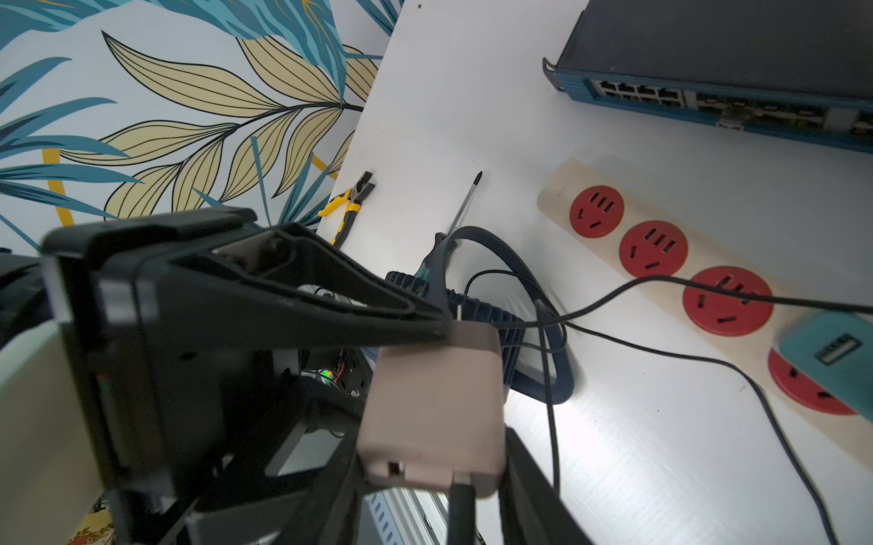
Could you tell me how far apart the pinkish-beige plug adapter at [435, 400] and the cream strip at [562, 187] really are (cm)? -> Looks like 21.8 centimetres.
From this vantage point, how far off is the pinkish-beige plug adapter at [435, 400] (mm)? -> 85 millimetres.
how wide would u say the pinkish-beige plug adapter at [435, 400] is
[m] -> I'd estimate 0.038 metres.
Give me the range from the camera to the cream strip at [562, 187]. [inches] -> Around 9.8 inches.
